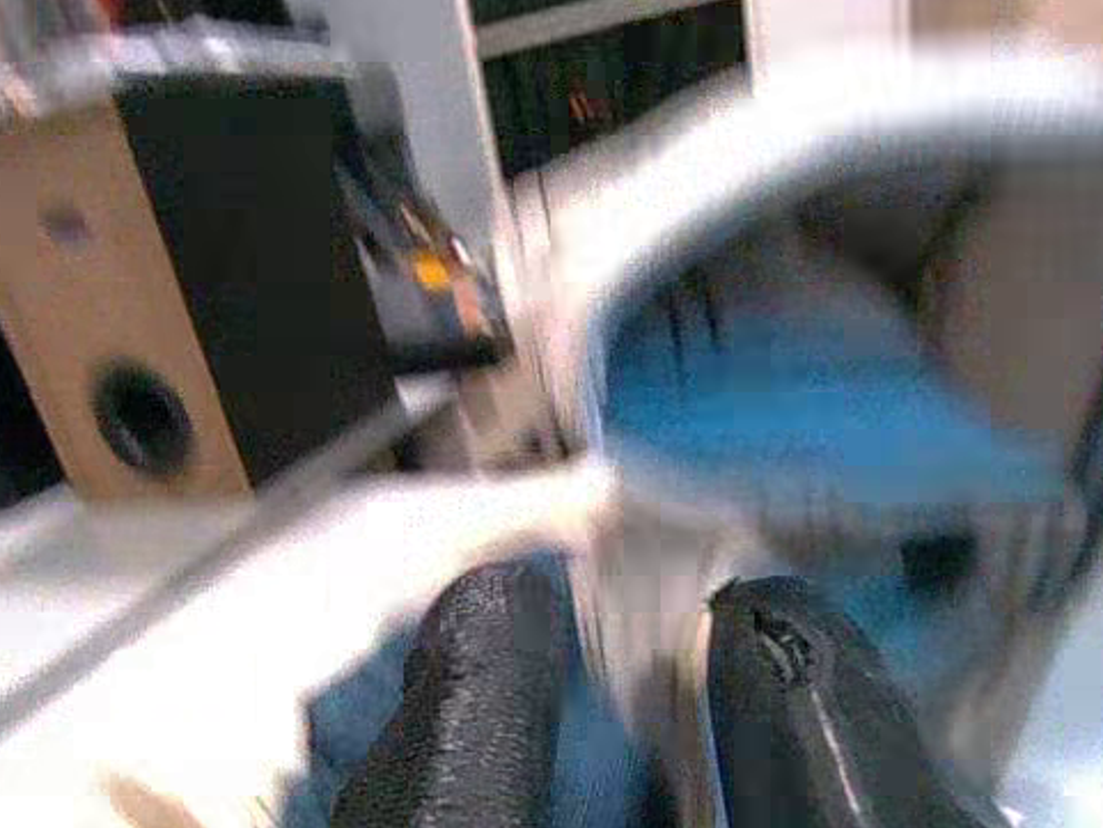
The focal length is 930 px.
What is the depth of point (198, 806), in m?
0.395
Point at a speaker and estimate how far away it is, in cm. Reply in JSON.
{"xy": [161, 241], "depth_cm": 74.2}
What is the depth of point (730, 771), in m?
0.082
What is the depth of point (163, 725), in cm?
49.0
